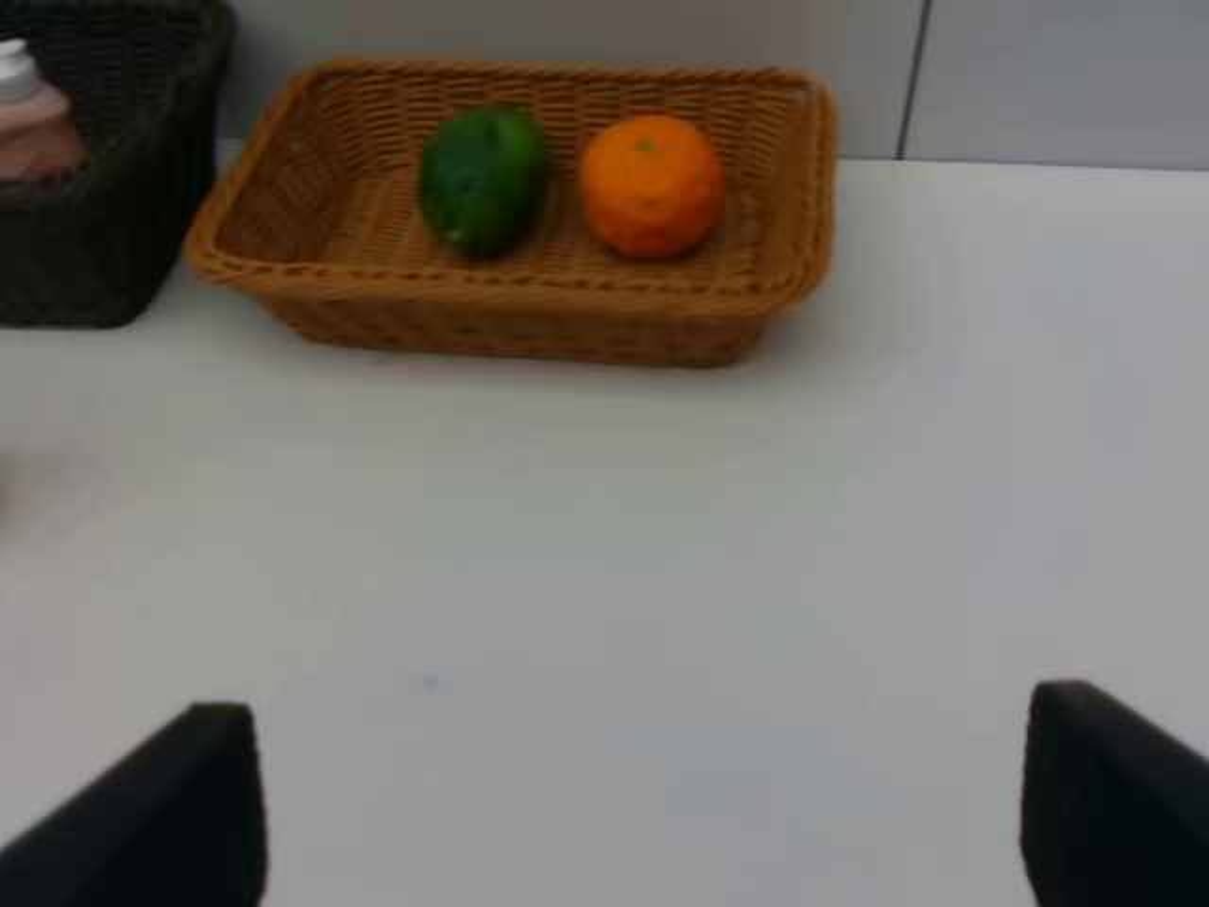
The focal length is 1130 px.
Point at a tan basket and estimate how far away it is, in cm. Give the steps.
Location: (531, 312)
Endpoints: (206, 202), (833, 221)
Apparent size = sqrt((833 - 206)^2 + (221 - 202)^2) = 627 px
Physical size ≈ 29.9 cm
Depth = focal length * physical size / apparent size = 1130 * 29.9 / 627 = 53.9 cm
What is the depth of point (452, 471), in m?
0.519
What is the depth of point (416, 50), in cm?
66.9
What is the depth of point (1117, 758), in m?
0.098
